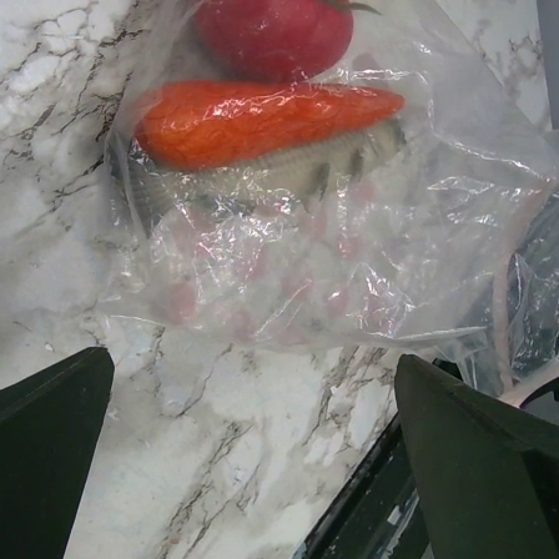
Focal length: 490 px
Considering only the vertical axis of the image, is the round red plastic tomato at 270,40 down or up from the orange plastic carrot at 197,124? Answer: Up
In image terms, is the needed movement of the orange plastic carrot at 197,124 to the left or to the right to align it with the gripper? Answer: Right
